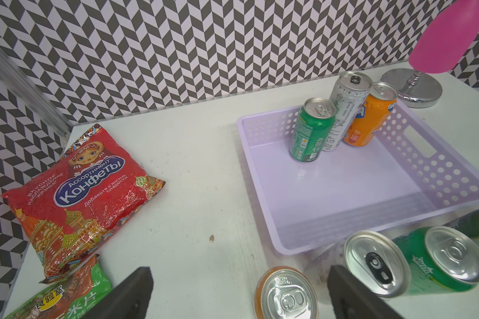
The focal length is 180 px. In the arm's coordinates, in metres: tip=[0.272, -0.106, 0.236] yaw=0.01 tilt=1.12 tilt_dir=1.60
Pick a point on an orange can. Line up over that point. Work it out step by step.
Orange can: pixel (381, 102)
Spot straight below the gripper: (239, 302)
Gap right in the picture ≈ 0.270 m
Gap up in the picture ≈ 0.275 m
Picture right, in the arm's axes = (cos(yaw), sin(yaw)) = (cos(0.01), sin(0.01)) = (1.000, 0.010)
Picture up, in the arm's axes = (-sin(yaw), cos(yaw)) = (-0.010, 1.000)
Move = gap right × picture right + gap up × picture up = 0.270 × (1.000, 0.010) + 0.275 × (-0.010, 1.000) = (0.267, 0.278) m
Target = tip + move = (0.272, -0.106) + (0.267, 0.278) = (0.539, 0.172) m
Distance to move = √(0.267² + 0.278²) = 0.385 m
Lined up before moving (within 0.02 m)? 0.385 ≥ 0.02, so no
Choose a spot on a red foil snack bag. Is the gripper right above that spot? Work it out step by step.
Red foil snack bag: pixel (75, 204)
Spot straight below the gripper: (239, 302)
Gap right in the picture ≈ -0.295 m
Gap up in the picture ≈ 0.138 m
Picture right, in the arm's axes = (cos(yaw), sin(yaw)) = (cos(0.01), sin(0.01)) = (1.000, 0.010)
Picture up, in the arm's axes = (-sin(yaw), cos(yaw)) = (-0.010, 1.000)
Move = gap right × picture right + gap up × picture up = -0.295 × (1.000, 0.010) + 0.138 × (-0.010, 1.000) = (-0.296, 0.135) m
Target = tip + move = (0.272, -0.106) + (-0.296, 0.135) = (-0.024, 0.029) m
Distance to move = √((-0.296)² + 0.135²) = 0.325 m
Lined up (within 0.02 m)? 0.325 ≥ 0.02, so no
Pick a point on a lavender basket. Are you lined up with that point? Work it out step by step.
Lavender basket: pixel (399, 181)
Spot straight below the gripper: (239, 302)
Gap right in the picture ≈ 0.331 m
Gap up in the picture ≈ 0.188 m
Picture right, in the arm's axes = (cos(yaw), sin(yaw)) = (cos(0.01), sin(0.01)) = (1.000, 0.010)
Picture up, in the arm's axes = (-sin(yaw), cos(yaw)) = (-0.010, 1.000)
Move = gap right × picture right + gap up × picture up = 0.331 × (1.000, 0.010) + 0.188 × (-0.010, 1.000) = (0.329, 0.191) m
Target = tip + move = (0.272, -0.106) + (0.329, 0.191) = (0.601, 0.085) m
Distance to move = √(0.329² + 0.191²) = 0.380 m
Lined up (within 0.02 m)? 0.380 ≥ 0.02, so no
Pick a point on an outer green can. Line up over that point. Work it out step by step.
Outer green can: pixel (315, 121)
Spot straight below the gripper: (239, 302)
Gap right in the picture ≈ 0.142 m
Gap up in the picture ≈ 0.236 m
Picture right, in the arm's axes = (cos(yaw), sin(yaw)) = (cos(0.01), sin(0.01)) = (1.000, 0.010)
Picture up, in the arm's axes = (-sin(yaw), cos(yaw)) = (-0.010, 1.000)
Move = gap right × picture right + gap up × picture up = 0.142 × (1.000, 0.010) + 0.236 × (-0.010, 1.000) = (0.140, 0.237) m
Target = tip + move = (0.272, -0.106) + (0.140, 0.237) = (0.412, 0.131) m
Distance to move = √(0.140² + 0.237²) = 0.275 m
Lined up before moving (within 0.02 m)? 0.275 ≥ 0.02, so no
